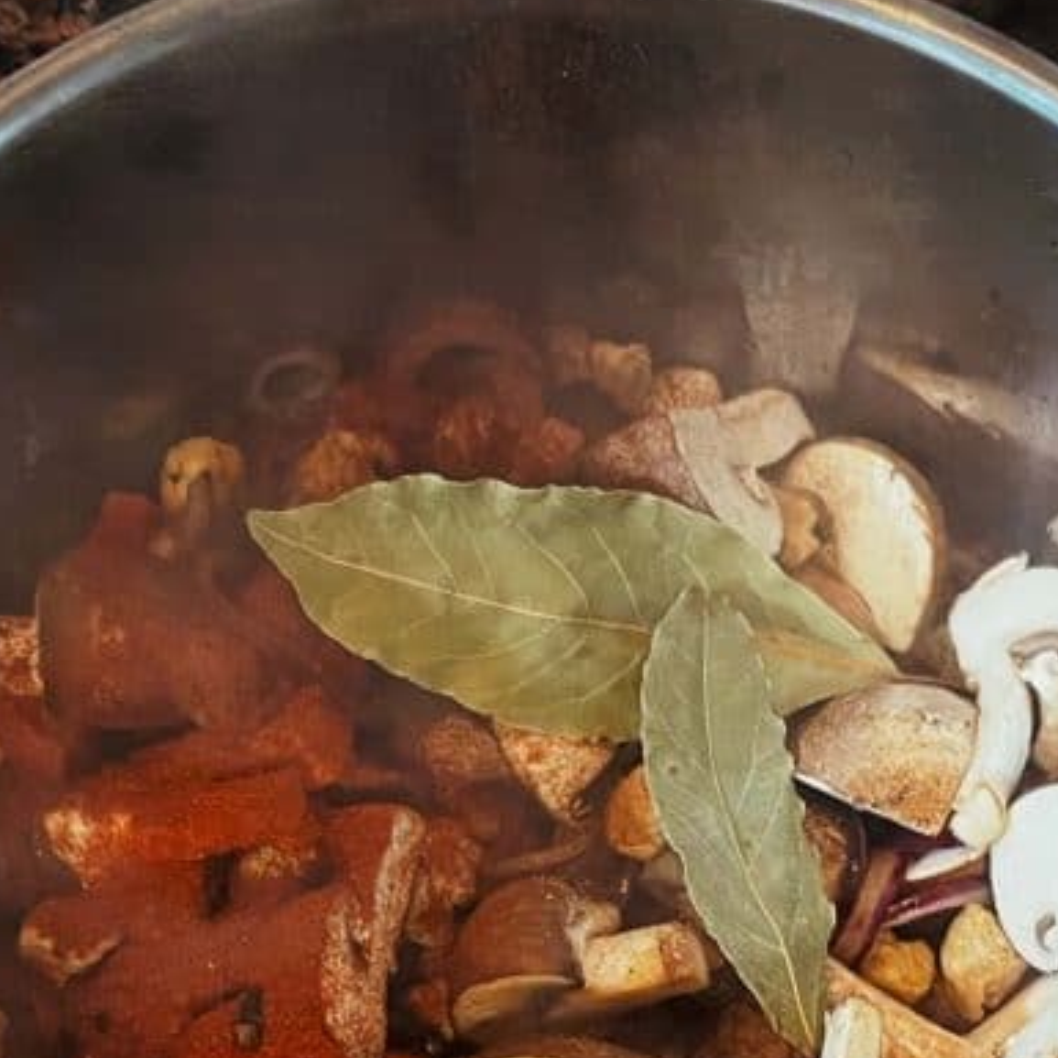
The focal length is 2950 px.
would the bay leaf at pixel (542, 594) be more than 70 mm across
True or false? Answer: False
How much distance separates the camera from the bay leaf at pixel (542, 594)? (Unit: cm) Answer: 49.5 cm
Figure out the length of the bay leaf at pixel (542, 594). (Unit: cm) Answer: 10.5 cm
